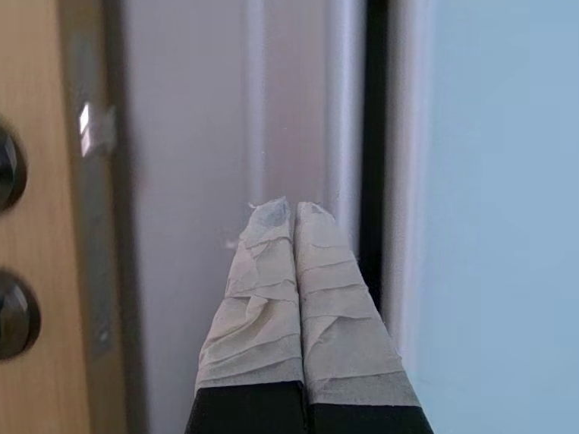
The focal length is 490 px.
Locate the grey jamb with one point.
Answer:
[208, 111]

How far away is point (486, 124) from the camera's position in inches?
14.02

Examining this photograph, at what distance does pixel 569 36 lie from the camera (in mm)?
350

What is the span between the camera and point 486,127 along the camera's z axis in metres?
0.356

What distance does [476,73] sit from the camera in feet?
1.154

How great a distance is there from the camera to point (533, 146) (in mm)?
358
